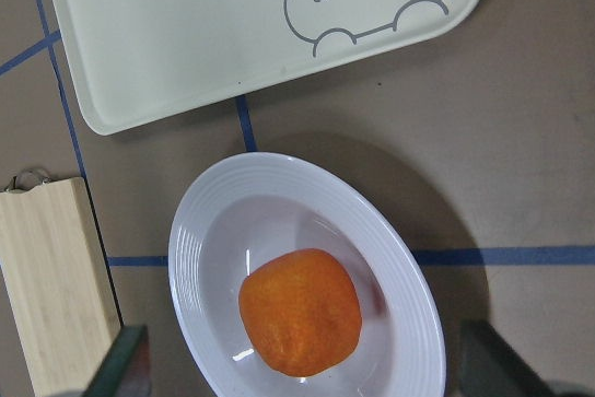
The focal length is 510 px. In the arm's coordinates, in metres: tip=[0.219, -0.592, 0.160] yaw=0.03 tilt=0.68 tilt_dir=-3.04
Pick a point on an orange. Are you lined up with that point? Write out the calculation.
Orange: pixel (299, 301)
Where the gripper would land if it went straight down: (465, 217)
Offset right in the image ~ -0.069 m
Offset up in the image ~ -0.046 m
Image right, in the arm's axes = (cos(yaw), sin(yaw)) = (cos(0.03), sin(0.03)) = (1.000, 0.030)
Image up, in the arm's axes = (-sin(yaw), cos(yaw)) = (-0.030, 1.000)
Move = offset right * image right + offset up * image up = -0.069 * (1.000, 0.030) + (-0.046) * (-0.030, 1.000) = (-0.068, -0.048) m
New position = tip + move = (0.219, -0.592) + (-0.068, -0.048) = (0.151, -0.640) m
Distance to move = sqrt((-0.068)**2 + (-0.048)**2) = 0.083 m
Lined up (within 0.02 m)? 0.083 >= 0.02, so no
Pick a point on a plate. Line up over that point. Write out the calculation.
Plate: pixel (259, 206)
Where the gripper would land if it went straight down: (465, 217)
Offset right in the image ~ -0.128 m
Offset up in the image ~ -0.008 m, ignoring height (the point only appears above the landing spot because of the viewpoint)
Image right, in the arm's axes = (cos(yaw), sin(yaw)) = (cos(0.03), sin(0.03)) = (1.000, 0.030)
Image up, in the arm's axes = (-sin(yaw), cos(yaw)) = (-0.030, 1.000)
Move = offset right * image right + offset up * image up = -0.128 * (1.000, 0.030) + (-0.008) * (-0.030, 1.000) = (-0.128, -0.012) m
New position = tip + move = (0.219, -0.592) + (-0.128, -0.012) = (0.091, -0.604) m
Distance to move = sqrt((-0.128)**2 + (-0.012)**2) = 0.129 m
Lined up already (within 0.02 m)? 0.129 >= 0.02, so no
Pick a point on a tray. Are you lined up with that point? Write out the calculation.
Tray: pixel (194, 0)
Where the gripper would land if it went straight down: (465, 217)
Offset right in the image ~ -0.199 m
Offset up in the image ~ 0.135 m
Image right, in the arm's axes = (cos(yaw), sin(yaw)) = (cos(0.03), sin(0.03)) = (1.000, 0.030)
Image up, in the arm's axes = (-sin(yaw), cos(yaw)) = (-0.030, 1.000)
Move = offset right * image right + offset up * image up = -0.199 * (1.000, 0.030) + 0.135 * (-0.030, 1.000) = (-0.203, 0.129) m
New position = tip + move = (0.219, -0.592) + (-0.203, 0.129) = (0.016, -0.463) m
Distance to move = sqrt((-0.203)**2 + 0.129**2) = 0.241 m
Lined up (within 0.02 m)? 0.241 >= 0.02, so no
